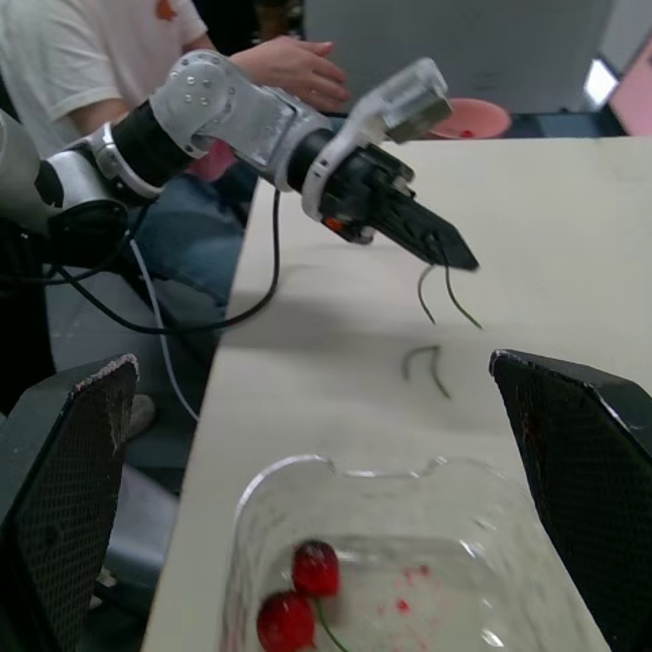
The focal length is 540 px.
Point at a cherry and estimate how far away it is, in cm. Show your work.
Pixel: (285, 621)
Endpoints: (257, 621), (314, 621)
Apparent size = 314 − 257 = 57 px
Physical size ≈ 3.1 cm
Distance from the camera = focal length × physical size / apparent size = 540 × 3.1 / 57 = 29.4 cm
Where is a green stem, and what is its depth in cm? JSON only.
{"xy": [318, 603], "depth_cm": 30.6}
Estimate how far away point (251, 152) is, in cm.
39.5
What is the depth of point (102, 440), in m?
0.081
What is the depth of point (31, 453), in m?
0.064
